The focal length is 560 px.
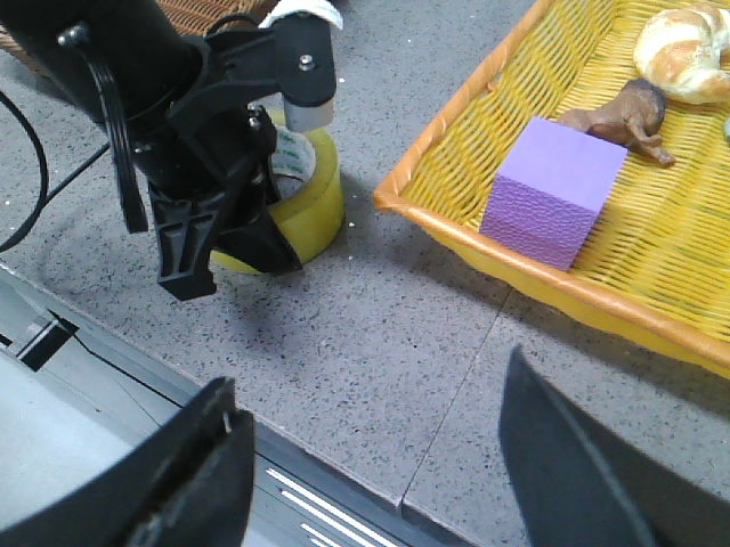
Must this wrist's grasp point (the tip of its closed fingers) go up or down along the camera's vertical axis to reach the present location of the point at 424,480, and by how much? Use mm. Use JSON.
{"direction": "down", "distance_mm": 83}

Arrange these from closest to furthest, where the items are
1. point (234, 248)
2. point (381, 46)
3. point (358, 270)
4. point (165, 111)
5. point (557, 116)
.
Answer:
point (165, 111) < point (234, 248) < point (358, 270) < point (557, 116) < point (381, 46)

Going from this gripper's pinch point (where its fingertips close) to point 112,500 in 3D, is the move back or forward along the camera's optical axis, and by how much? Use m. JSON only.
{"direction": "back", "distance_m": 0.045}

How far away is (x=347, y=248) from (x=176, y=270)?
0.503 ft

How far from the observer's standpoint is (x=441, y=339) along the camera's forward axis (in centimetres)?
34.4

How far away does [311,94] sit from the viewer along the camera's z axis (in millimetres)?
237

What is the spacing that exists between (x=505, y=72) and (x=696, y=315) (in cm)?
20.6

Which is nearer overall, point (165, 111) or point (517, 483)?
point (517, 483)

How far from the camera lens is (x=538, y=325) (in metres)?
0.346

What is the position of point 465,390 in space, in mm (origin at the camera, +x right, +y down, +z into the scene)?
(60, 75, 324)

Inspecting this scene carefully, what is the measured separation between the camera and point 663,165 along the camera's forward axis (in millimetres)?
407

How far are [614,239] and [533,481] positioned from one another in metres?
0.307

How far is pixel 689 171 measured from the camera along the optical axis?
0.404m

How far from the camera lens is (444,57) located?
0.516 m

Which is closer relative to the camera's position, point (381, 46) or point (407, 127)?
point (407, 127)

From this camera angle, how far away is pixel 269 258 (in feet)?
1.058

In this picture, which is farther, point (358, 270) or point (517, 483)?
point (358, 270)

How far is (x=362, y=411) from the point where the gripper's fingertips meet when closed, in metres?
0.209

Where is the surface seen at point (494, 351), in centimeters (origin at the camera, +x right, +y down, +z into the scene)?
(8.0, 5.5, 33.7)

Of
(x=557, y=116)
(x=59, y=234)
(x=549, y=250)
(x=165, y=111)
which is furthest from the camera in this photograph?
(x=557, y=116)

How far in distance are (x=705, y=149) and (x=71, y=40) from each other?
1.367ft

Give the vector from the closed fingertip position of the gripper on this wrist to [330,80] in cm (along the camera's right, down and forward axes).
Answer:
(-1.6, -10.8, 12.1)

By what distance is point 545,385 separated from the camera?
4.00 inches

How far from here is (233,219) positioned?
11.37 inches

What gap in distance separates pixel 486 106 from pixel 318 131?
11.8 cm

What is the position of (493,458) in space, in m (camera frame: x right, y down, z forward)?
(0.070, 0.105, 0.300)

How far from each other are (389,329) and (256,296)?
9.1 centimetres
